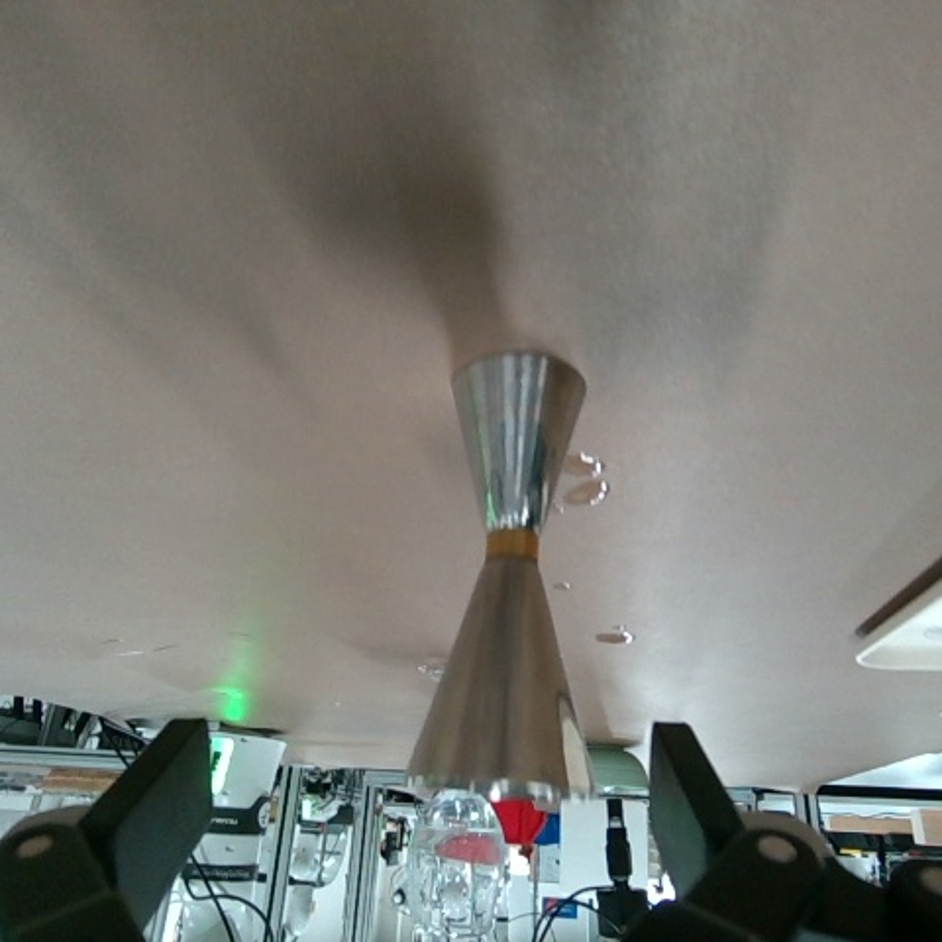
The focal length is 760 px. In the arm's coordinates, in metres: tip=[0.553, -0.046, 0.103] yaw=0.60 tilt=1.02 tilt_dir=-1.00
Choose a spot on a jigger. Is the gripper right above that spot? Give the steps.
Jigger: at (511, 572)
Going straight down, the gripper lands at: (453, 348)
Gap right in the image ≈ 0.017 m
Gap up in the image ≈ -0.015 m
Image right, in the arm's axes = (cos(yaw), sin(yaw)) = (cos(0.60), sin(0.60)) = (0.825, 0.565)
Image up, in the arm's axes = (-sin(yaw), cos(yaw)) = (-0.565, 0.825)
Move = gap right × image right + gap up × image up = 0.017 × (0.825, 0.565) + (-0.015) × (-0.565, 0.825) = (0.022, -0.003) m
Target = tip + move = (0.553, -0.046) + (0.022, -0.003) = (0.575, -0.049) m
Length of the move = √(0.022² + (-0.003)²) = 0.022 m
Lined up (within 0.02 m)? 0.022 ≥ 0.02, so no
